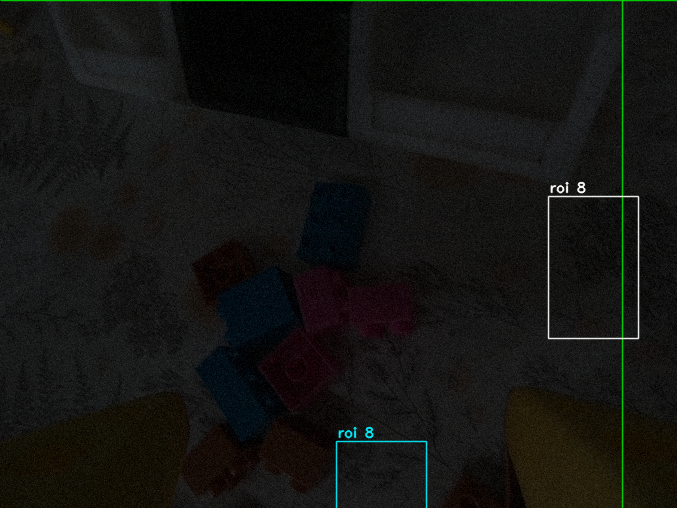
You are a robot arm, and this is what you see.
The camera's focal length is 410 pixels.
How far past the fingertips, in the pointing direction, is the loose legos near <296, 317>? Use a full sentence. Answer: The axial distance from the jaws to the loose legos near <296, 317> is 0.115 m.
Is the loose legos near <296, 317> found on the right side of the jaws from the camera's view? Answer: no
